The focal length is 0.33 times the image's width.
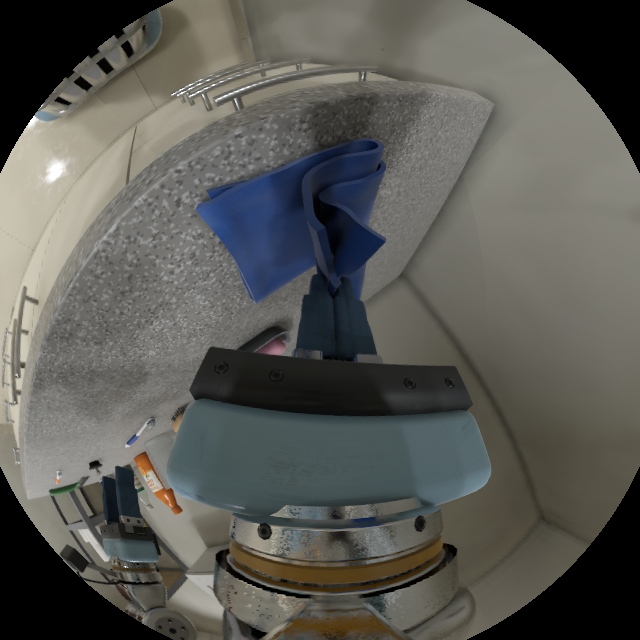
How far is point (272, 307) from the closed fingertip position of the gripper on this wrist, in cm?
14.2

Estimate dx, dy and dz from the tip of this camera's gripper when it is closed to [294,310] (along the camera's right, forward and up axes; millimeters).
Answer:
(-48, 187, -5)

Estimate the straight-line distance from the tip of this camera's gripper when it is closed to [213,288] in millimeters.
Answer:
99

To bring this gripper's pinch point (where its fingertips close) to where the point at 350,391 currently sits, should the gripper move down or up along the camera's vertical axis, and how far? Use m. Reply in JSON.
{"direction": "down", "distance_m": 0.041}

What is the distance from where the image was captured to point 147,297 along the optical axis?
0.116m

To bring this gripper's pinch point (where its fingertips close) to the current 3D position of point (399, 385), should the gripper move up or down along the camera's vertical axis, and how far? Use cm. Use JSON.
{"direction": "down", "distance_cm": 4.1}

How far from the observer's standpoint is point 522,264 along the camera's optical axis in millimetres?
265

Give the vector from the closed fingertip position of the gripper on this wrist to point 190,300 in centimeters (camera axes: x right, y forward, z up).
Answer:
(-11.5, 0.3, -0.4)

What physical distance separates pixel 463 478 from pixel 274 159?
0.166m

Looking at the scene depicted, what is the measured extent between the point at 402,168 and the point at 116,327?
11.96 inches

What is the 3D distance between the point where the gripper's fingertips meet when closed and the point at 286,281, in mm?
73

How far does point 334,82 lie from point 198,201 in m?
0.314

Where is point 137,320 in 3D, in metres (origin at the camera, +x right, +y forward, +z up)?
(-0.143, 0.123, 0.000)

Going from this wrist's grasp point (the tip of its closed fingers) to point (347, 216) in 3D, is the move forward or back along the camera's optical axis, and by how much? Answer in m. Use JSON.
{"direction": "back", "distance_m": 0.044}

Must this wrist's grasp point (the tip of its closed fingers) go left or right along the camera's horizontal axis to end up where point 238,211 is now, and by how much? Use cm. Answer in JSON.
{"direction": "left", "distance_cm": 5.5}

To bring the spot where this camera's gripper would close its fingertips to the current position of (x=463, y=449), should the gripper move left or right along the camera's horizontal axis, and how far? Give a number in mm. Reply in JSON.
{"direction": "right", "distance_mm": 35}

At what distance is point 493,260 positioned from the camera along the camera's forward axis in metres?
0.331

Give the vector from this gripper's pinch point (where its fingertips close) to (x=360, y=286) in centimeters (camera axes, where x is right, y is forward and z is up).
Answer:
(3.0, 3.3, 1.0)

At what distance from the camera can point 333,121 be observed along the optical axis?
92 millimetres

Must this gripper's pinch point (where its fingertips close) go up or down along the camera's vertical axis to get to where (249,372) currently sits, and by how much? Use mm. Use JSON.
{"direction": "down", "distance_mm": 36}
